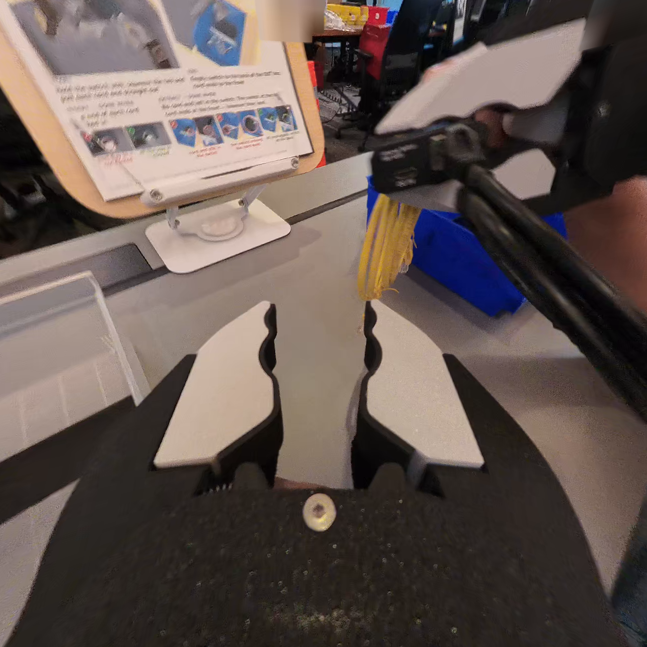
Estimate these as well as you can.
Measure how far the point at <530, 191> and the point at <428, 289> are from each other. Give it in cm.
27.6 cm
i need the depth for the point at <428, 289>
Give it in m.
0.428 m
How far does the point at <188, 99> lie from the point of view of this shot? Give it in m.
0.321 m
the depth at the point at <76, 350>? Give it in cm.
32.9 cm
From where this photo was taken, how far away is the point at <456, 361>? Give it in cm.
8.9 cm
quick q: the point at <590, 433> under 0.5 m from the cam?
yes
